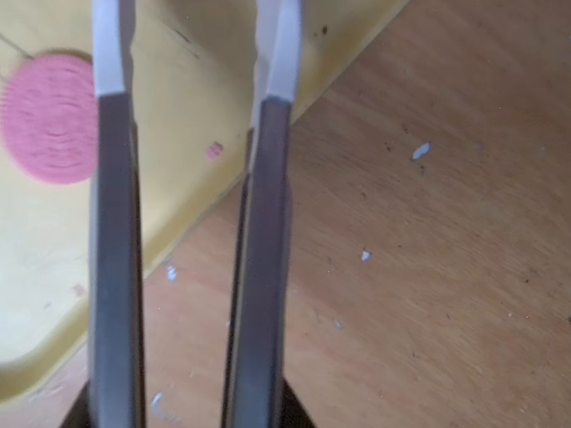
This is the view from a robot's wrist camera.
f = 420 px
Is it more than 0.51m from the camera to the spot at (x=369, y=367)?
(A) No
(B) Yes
(A) No

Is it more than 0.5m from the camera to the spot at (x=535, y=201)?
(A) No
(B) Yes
(A) No

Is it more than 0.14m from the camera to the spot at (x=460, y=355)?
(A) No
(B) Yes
(B) Yes

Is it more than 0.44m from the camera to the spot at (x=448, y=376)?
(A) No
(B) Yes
(A) No

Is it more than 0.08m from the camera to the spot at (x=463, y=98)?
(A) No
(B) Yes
(B) Yes

